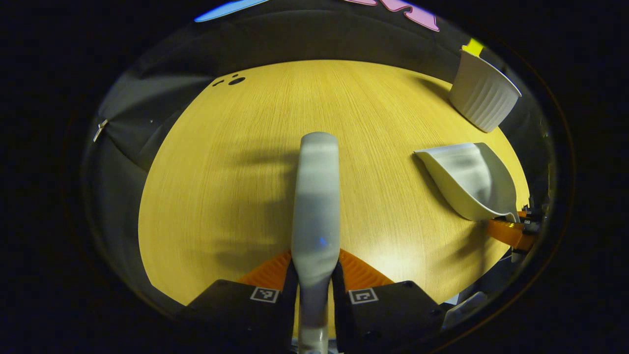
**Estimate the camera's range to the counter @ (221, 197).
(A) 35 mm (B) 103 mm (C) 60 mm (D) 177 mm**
D

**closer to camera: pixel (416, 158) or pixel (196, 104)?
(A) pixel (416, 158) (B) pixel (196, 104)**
A

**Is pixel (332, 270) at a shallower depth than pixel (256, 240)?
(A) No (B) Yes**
B

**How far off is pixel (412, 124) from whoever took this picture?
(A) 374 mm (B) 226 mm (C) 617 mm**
B

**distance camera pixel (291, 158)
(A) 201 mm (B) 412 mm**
A

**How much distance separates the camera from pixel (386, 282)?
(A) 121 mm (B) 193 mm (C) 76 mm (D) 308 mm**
C

